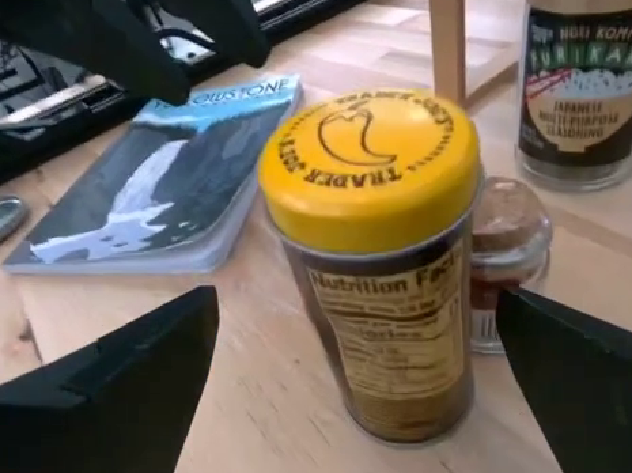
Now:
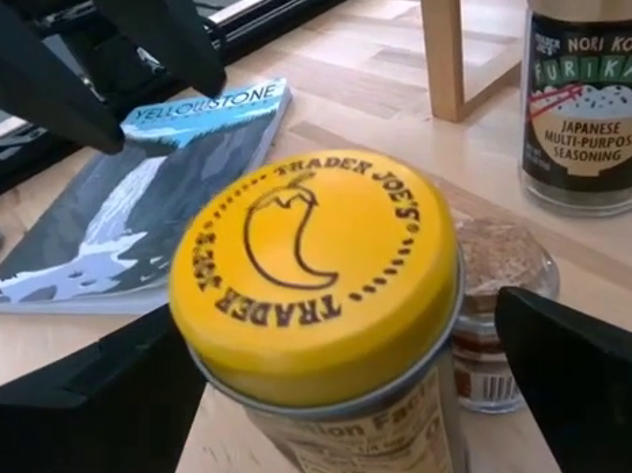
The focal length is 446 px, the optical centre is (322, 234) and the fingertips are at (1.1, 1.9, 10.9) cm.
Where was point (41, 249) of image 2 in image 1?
[70, 218]
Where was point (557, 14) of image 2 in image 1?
[551, 6]
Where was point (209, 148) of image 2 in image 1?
[228, 133]
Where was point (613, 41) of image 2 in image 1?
[597, 30]
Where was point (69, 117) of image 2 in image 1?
[147, 75]
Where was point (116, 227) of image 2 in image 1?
[142, 199]
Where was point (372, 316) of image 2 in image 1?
[423, 180]
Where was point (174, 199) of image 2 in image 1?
[197, 176]
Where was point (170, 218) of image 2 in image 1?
[194, 191]
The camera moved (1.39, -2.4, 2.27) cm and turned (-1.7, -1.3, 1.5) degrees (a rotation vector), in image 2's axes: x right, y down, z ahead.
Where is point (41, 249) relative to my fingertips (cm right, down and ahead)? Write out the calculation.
In image 1: (70, 218)
Lens distortion: small
With the camera's turn undone = (70, 218) rotated by (1.7, 1.3, -1.5) degrees = (82, 211)
Parallax in x = 82 - 41 = 41 px
Pixels from centre = 82 - 322 = -240 px
Depth = (focal length · move right - pixels from centre · move ahead) / parallax = (446 · 1.39 - (-240) · 2.27) / 41 = (619.94 - (-544.8)) / 41 = 1164.74 / 41 = 28.4 cm
Right of the camera ≈ -18.1 cm
Down from the camera ≈ 0.9 cm
From the fingertips = (right, down, depth) - fingertips = (-18.1, 0.9, 28.4) - (1.1, 1.9, 10.9) = (-19.2, -1.0, 17.5) cm
If I closed now, would that point be between the fingertips? no
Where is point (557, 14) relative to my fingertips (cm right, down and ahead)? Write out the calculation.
In image 1: (551, 6)
Lens distortion: small
With the camera's turn undone = (551, 6) rotated by (1.7, 1.3, -1.5) degrees = (561, -20)
Parallax in y = -20 - 14 = -34 px
Pixels from centre = -20 - 234 = -254 px
Depth = (focal length · move down - pixels from centre · move ahead) / parallax = (446 · (-2.4) - (-254) · 2.27) / (-34) = (-1070.4 - (-576.58)) / (-34) = -493.82 / (-34) = 14.5 cm
Right of the camera ≈ 7.8 cm
Down from the camera ≈ -7.3 cm
From the fingertips = (right, down, depth) - fingertips = (7.8, -7.3, 14.5) - (1.1, 1.9, 10.9) = (6.7, -9.2, 3.6) cm
If I closed now, would that point be between the fingertips? no
